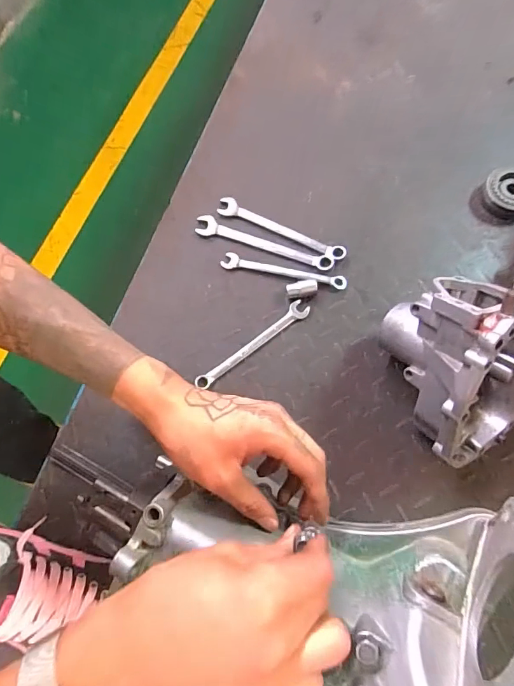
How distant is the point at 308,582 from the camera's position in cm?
23.4

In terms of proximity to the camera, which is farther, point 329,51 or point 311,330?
point 329,51

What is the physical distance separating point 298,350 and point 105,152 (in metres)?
1.46

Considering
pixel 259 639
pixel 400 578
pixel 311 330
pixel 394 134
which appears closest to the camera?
pixel 259 639

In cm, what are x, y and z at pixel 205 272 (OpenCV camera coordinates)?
(-7.0, -9.6, 58.0)

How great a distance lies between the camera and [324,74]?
69.5cm

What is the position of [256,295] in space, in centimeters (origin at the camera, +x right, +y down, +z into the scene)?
(0.0, -6.3, 56.8)

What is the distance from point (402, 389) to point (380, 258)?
0.19 m

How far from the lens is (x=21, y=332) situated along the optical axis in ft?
0.98

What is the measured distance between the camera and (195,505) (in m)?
0.33

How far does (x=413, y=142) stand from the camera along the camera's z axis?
656 mm

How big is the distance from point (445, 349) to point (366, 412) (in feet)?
0.43

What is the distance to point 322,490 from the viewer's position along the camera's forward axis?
0.32 m

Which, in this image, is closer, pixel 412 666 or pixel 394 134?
pixel 412 666

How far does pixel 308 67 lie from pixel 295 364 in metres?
0.51

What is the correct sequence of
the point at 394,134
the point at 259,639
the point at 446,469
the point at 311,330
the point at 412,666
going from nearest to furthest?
the point at 259,639
the point at 412,666
the point at 446,469
the point at 311,330
the point at 394,134

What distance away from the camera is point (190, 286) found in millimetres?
572

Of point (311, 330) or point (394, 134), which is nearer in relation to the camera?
point (311, 330)

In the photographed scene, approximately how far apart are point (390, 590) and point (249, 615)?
121 millimetres

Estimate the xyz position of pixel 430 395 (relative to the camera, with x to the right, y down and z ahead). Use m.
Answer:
(0.185, 0.056, 0.454)

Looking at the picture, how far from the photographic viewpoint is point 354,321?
1.829 ft

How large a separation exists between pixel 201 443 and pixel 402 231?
1.474ft

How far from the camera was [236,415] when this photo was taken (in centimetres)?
30.6
